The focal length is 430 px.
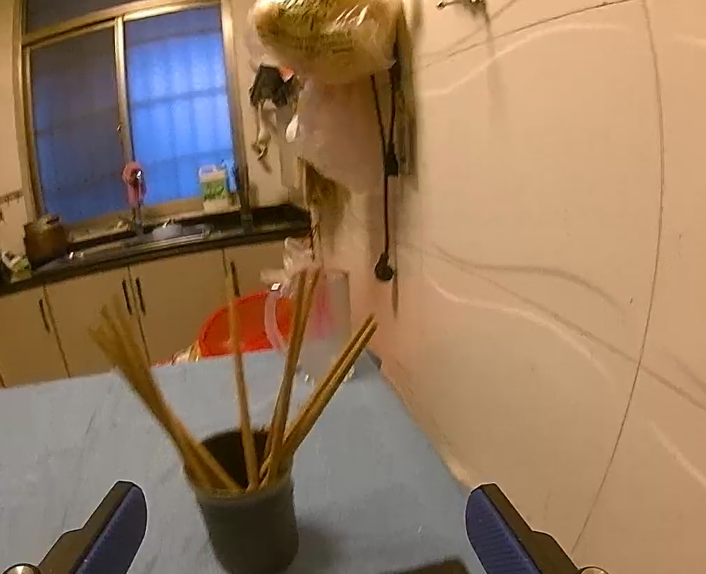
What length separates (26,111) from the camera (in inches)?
65.52

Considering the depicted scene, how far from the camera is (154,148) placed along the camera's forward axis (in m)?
2.016

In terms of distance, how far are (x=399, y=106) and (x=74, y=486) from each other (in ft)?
2.385

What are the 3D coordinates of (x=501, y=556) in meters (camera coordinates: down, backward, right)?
(0.060, -0.081, 0.037)

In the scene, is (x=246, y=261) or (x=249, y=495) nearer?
(x=249, y=495)

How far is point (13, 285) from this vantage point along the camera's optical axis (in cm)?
132.6

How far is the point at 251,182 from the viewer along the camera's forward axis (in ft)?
6.717

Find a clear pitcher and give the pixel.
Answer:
(331, 331)

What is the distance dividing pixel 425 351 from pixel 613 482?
443 millimetres

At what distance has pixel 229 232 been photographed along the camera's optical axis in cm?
169.9

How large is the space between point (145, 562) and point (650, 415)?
1.463ft

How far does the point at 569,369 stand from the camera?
383mm

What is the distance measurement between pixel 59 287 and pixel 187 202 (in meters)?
0.880

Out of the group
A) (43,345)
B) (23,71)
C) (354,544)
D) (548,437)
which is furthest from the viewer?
(23,71)

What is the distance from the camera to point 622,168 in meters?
0.294

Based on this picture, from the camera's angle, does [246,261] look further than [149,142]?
No

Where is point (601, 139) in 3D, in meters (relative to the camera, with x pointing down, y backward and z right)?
(-0.134, -0.309, 0.213)

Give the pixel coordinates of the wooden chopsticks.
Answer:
(244,401)

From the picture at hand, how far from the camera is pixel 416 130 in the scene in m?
0.656
